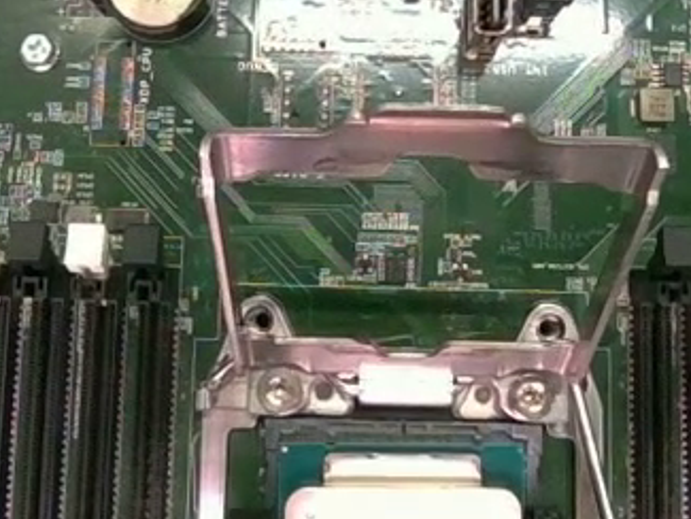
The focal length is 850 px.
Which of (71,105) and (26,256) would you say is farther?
(71,105)

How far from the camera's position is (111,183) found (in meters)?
0.166

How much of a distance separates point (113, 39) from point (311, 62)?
4.0 centimetres

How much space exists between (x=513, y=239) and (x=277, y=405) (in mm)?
55

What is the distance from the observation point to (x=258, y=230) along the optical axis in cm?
16.5

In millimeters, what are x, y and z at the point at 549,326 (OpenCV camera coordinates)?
(40, 13, 165)

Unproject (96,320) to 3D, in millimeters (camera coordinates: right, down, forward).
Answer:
(-47, 11, 160)

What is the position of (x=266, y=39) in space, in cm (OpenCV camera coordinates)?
(-1.6, -4.4, 16.7)

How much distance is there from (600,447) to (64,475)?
101 millimetres

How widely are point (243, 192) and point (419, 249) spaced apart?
0.119 ft

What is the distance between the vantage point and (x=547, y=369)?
16.0 centimetres

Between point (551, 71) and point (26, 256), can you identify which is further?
point (551, 71)

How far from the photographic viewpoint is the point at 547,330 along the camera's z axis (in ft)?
0.541

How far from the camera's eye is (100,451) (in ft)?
0.528

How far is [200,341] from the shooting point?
16.3 centimetres

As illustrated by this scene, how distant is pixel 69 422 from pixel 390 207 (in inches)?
2.88

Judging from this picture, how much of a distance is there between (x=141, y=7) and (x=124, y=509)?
0.095 meters

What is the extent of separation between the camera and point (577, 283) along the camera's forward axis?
0.164 m

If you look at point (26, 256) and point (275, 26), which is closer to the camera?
point (26, 256)

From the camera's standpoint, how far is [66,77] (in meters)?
0.167

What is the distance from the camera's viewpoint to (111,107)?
0.546 feet
